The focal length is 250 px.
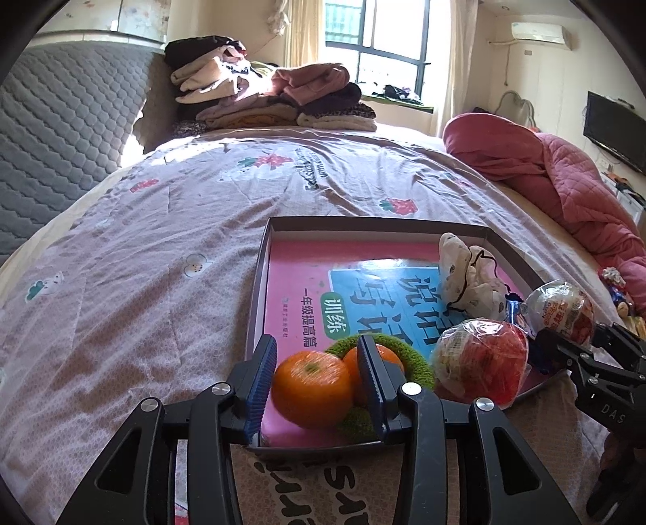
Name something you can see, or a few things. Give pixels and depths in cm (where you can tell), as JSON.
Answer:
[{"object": "red quilt", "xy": [565, 190]}, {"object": "shallow brown tray", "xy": [259, 283], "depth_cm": 19.4}, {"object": "small blue snack pack", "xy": [513, 303], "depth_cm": 17.8}, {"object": "green fuzzy ring", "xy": [408, 360]}, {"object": "orange", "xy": [312, 394], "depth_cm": 9.6}, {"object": "bed", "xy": [162, 263], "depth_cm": 22.4}]

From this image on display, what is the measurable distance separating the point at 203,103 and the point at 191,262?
43.79 inches

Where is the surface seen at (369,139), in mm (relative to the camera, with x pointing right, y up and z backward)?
(162, 440, -701)

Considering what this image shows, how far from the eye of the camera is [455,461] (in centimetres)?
10.5

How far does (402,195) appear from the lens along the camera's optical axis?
0.41 m

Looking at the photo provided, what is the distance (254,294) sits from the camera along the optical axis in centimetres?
17.8

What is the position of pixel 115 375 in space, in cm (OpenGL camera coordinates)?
(-15.2, -7.4, -12.9)

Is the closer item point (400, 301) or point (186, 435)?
point (186, 435)

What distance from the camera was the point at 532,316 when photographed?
0.14 m

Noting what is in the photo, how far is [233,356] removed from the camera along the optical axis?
0.16 meters

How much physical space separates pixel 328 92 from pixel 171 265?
1.07 meters

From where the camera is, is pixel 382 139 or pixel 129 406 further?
pixel 382 139

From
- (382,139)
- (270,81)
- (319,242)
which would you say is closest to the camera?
(319,242)

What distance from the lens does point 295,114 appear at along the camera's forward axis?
988 mm

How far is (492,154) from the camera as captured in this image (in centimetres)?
60.8

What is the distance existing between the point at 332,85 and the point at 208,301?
1113 mm

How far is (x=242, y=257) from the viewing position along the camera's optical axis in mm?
248

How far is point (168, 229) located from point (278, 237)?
0.15 meters
